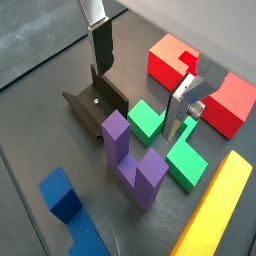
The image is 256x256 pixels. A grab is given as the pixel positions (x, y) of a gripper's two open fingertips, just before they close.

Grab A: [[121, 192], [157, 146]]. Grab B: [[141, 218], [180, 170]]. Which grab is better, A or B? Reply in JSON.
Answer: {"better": "A", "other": "off_balance"}

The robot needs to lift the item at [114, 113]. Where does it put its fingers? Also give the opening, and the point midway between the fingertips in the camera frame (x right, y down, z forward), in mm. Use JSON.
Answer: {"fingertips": [[112, 174], [137, 124]], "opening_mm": 77, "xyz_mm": [1, 23, 245]}

